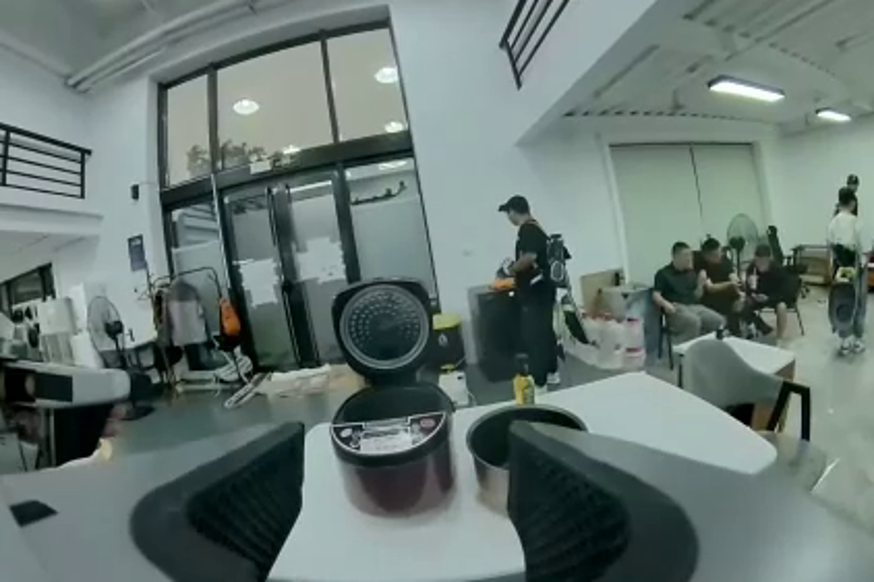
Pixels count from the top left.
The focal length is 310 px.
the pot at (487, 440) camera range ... 633 mm
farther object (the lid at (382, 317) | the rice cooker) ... the lid
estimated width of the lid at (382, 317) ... 246 mm
